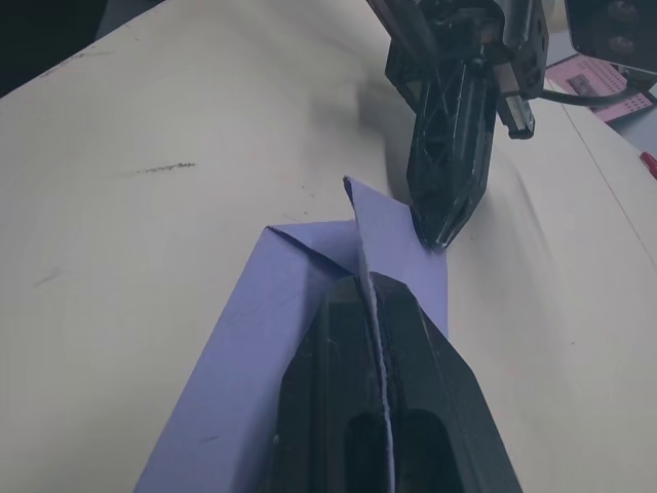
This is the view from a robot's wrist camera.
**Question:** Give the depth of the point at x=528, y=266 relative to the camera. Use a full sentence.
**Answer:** The depth of the point at x=528, y=266 is 0.215 m.

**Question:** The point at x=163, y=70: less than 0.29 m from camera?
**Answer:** Yes.

